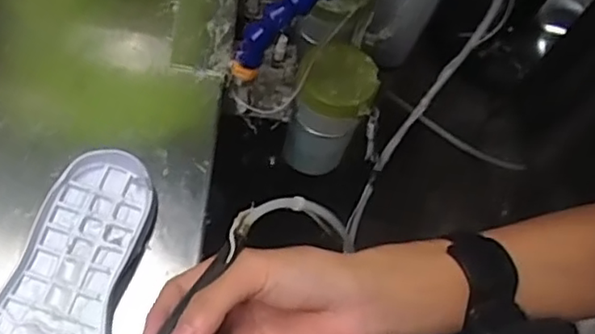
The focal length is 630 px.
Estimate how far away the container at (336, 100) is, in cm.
61.9
